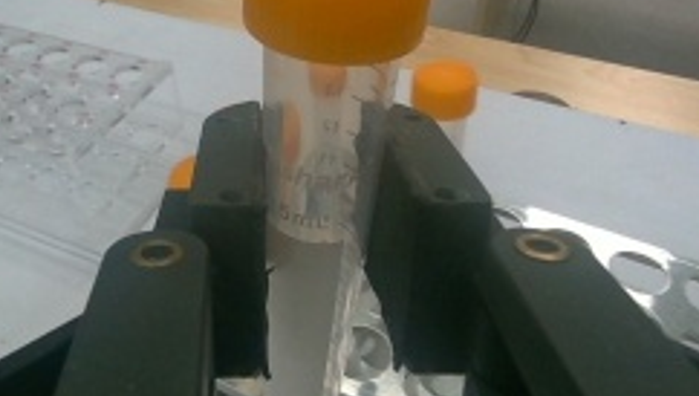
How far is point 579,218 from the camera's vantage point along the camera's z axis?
344mm

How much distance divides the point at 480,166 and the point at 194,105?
0.596ft

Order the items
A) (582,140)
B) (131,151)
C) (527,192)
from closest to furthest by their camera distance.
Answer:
(131,151)
(527,192)
(582,140)

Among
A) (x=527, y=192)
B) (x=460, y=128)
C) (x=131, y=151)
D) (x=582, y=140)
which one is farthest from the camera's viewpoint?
(x=582, y=140)

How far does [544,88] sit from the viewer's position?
18.27 inches

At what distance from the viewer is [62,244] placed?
12.18 inches

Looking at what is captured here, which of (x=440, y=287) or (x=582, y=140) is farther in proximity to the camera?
(x=582, y=140)

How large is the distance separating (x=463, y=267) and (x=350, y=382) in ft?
0.375

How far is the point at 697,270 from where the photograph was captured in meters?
0.226

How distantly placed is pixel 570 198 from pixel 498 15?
1.516m

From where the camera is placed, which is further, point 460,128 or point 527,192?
point 527,192

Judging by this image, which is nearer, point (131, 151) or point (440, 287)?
point (440, 287)

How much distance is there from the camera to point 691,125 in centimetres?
43.9

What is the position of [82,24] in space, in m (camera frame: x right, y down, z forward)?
(-0.211, -0.137, 0.468)

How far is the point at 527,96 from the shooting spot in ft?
1.494

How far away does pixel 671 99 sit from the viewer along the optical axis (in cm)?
45.9

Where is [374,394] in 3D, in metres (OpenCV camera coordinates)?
(0.006, 0.055, 0.183)

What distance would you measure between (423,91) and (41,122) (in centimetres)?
17.6

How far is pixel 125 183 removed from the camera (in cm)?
29.7

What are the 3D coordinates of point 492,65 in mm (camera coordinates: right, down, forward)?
(105, -100, 482)

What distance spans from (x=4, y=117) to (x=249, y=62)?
0.645 feet

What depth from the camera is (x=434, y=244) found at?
0.261ft

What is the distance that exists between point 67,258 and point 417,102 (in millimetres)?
200
